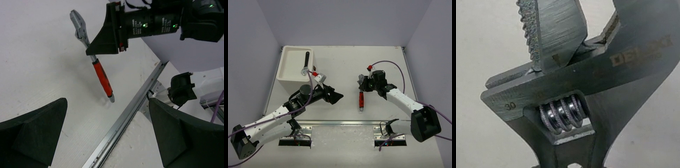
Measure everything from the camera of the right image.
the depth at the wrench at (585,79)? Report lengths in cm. Approximately 11.0 centimeters.
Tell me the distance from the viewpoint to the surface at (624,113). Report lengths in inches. 4.7 inches, roughly.
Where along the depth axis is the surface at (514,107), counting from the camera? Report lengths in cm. Approximately 11.5 centimeters.
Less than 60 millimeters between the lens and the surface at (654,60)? no
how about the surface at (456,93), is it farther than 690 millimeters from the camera no
